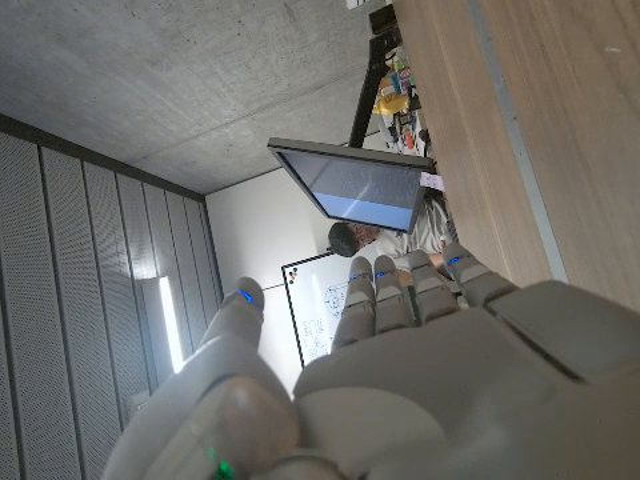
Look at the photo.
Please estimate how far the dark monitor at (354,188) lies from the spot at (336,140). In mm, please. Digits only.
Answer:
1631
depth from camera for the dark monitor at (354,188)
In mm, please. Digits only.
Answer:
838
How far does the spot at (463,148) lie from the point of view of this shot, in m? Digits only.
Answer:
0.366
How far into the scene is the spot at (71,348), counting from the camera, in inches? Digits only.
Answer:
51.7
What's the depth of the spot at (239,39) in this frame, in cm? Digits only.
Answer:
127.4
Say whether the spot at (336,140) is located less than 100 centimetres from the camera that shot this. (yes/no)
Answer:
no
